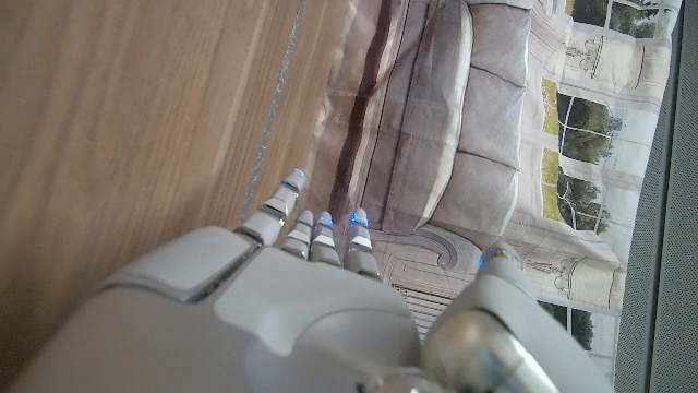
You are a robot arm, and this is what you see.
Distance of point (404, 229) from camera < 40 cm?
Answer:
no
